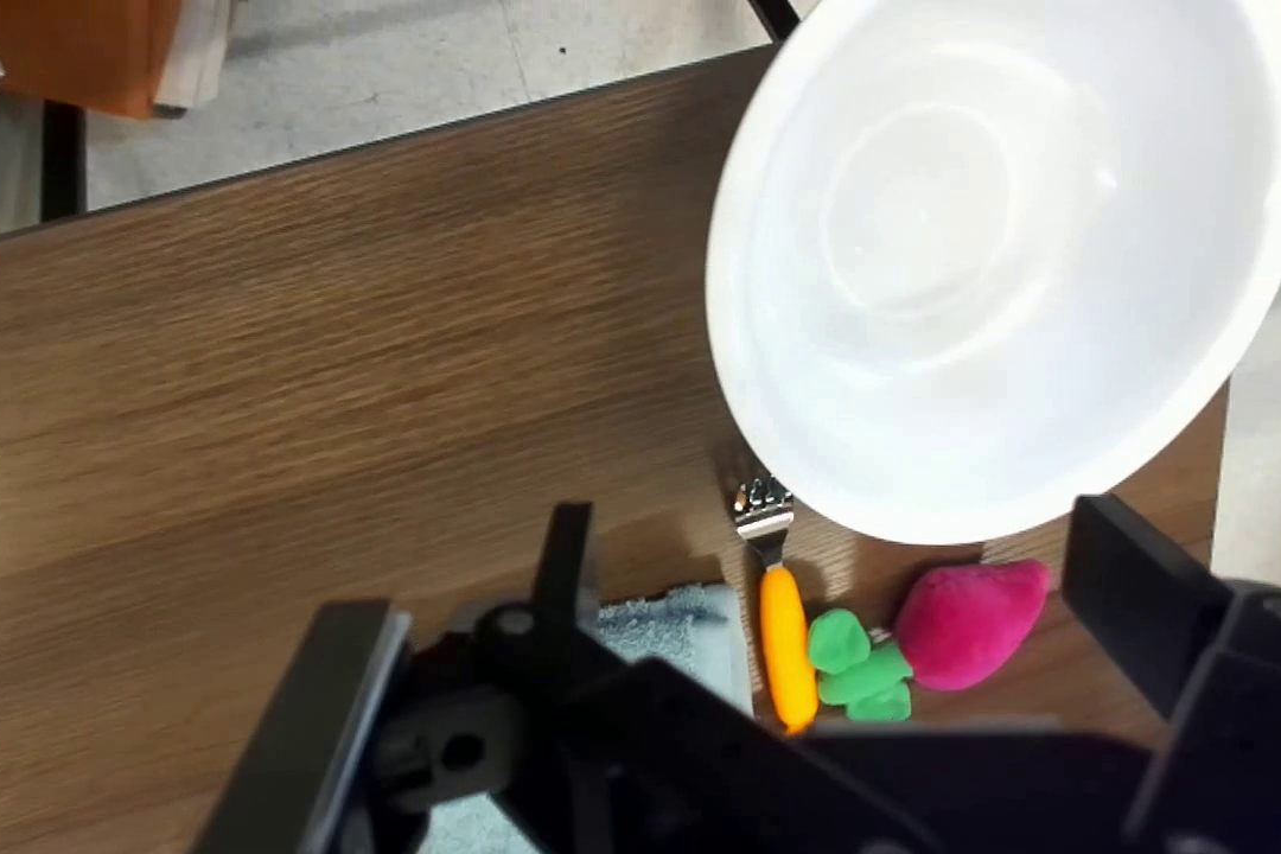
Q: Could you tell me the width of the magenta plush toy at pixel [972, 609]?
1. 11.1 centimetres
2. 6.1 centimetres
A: 2. 6.1 centimetres
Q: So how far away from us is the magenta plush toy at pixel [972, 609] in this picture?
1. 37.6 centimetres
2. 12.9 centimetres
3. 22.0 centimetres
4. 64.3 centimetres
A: 1. 37.6 centimetres
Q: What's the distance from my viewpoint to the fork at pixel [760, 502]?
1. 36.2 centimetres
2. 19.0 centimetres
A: 1. 36.2 centimetres
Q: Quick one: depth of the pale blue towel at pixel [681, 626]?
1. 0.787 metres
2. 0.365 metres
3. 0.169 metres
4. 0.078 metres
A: 2. 0.365 metres
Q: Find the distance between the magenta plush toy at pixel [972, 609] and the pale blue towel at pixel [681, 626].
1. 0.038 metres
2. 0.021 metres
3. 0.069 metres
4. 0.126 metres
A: 4. 0.126 metres
